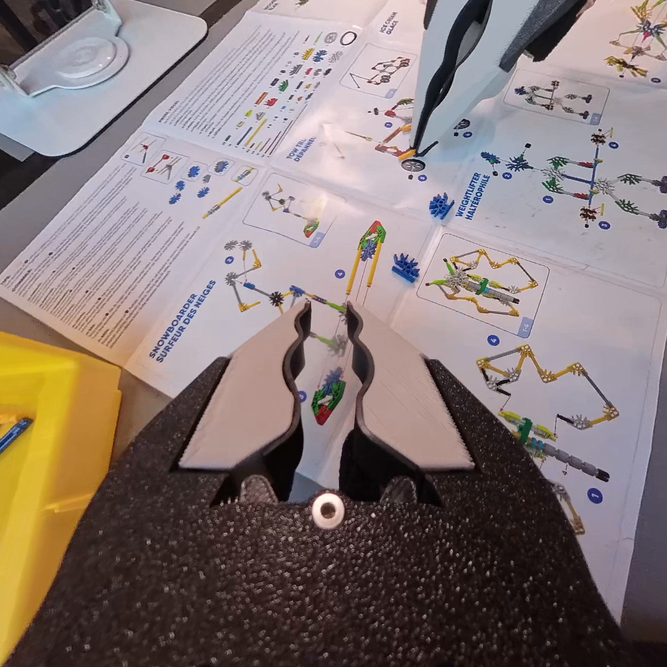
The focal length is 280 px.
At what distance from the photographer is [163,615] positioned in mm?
40

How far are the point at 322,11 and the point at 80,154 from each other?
0.286 metres

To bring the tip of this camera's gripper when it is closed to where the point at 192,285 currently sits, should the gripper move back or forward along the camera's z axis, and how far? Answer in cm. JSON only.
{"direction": "forward", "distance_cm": 4.7}

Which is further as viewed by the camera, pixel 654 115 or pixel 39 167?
pixel 39 167

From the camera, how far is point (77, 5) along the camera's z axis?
160.2 cm

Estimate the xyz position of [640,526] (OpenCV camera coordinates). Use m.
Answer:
(0.147, 0.092, 0.134)

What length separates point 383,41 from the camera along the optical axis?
0.274m

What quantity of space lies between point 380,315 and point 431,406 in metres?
0.107

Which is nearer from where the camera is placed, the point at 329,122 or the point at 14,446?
the point at 14,446

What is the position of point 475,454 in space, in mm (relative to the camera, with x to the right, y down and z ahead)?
(34, 29, 66)

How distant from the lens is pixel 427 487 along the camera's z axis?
2.46 inches

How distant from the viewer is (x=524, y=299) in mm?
176

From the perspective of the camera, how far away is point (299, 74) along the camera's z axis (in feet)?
0.885

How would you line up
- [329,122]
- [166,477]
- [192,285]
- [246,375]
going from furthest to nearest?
[329,122], [192,285], [246,375], [166,477]

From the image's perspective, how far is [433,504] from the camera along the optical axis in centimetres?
6.1

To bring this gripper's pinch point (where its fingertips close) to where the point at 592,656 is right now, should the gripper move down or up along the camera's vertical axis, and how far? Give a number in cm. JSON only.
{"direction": "down", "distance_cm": 5.8}

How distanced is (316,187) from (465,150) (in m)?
0.121

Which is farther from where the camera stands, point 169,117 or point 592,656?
point 169,117

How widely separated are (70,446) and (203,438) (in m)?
0.104

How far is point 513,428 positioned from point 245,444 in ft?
0.486

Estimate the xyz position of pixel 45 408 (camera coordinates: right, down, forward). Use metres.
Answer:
(-0.129, 0.034, 0.126)

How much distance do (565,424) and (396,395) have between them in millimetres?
131

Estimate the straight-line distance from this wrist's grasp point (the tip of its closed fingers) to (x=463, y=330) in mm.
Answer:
84

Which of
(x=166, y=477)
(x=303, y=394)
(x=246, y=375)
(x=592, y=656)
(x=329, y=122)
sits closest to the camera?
(x=592, y=656)

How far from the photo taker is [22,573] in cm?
10.4

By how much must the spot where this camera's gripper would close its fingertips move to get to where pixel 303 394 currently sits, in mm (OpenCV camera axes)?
(-18, 51, 14)

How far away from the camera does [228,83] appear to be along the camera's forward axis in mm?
273
